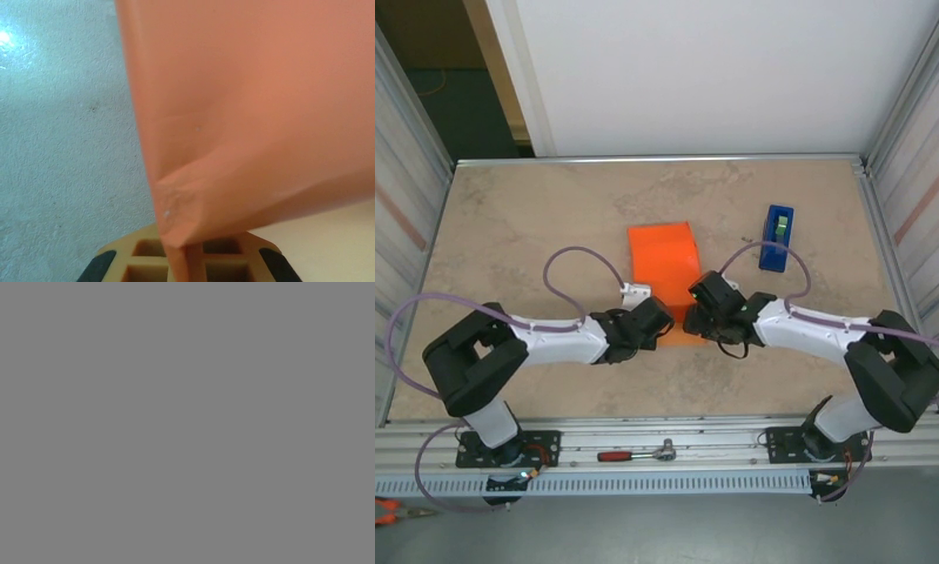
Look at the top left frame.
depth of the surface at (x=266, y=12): 0.124 m
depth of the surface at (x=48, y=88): 0.118 m
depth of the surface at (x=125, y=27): 0.124 m
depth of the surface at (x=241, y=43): 0.119 m
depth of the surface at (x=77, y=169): 0.110 m
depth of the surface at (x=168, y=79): 0.113 m
